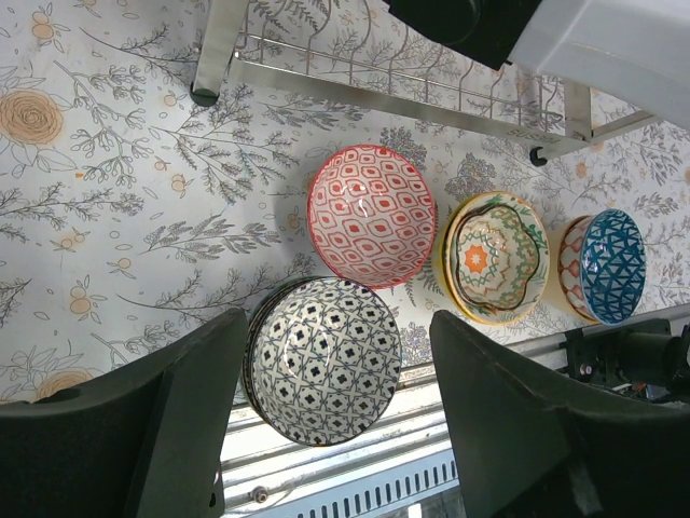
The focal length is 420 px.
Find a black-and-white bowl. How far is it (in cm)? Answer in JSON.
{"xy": [323, 362], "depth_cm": 29.9}
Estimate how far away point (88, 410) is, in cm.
6.1
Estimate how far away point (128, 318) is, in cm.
31.3
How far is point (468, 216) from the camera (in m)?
0.374
